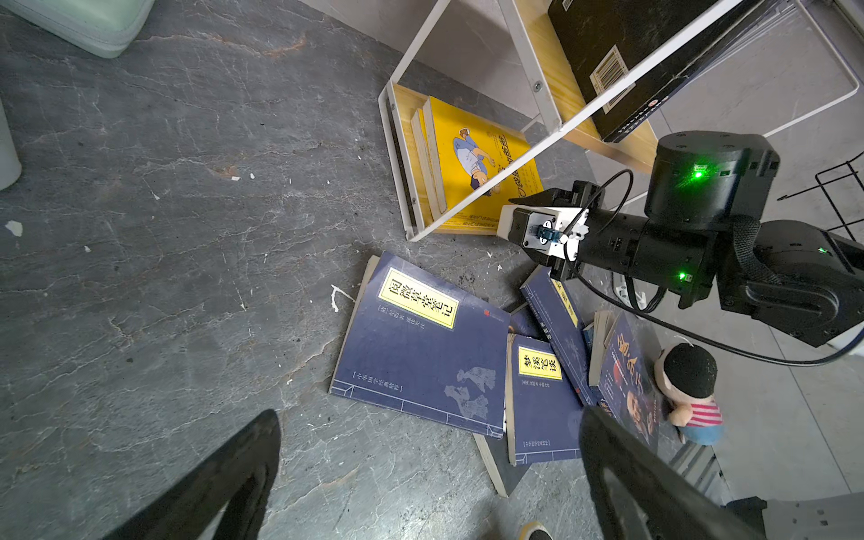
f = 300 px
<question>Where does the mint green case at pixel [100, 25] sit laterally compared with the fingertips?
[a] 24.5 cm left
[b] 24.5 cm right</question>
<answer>a</answer>
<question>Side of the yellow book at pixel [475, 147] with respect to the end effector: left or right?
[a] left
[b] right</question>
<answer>b</answer>
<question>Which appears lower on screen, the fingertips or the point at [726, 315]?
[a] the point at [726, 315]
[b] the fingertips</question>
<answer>b</answer>
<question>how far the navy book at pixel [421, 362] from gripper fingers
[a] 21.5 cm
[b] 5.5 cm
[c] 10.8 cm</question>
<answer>a</answer>
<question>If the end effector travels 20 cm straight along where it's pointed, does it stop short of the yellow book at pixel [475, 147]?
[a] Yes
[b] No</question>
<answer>a</answer>
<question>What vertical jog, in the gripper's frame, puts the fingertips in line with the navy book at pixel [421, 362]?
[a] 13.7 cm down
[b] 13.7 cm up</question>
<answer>a</answer>
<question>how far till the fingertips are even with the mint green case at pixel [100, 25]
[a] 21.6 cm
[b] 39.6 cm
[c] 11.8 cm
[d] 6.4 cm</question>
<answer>a</answer>
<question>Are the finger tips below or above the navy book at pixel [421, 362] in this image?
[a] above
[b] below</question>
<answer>b</answer>
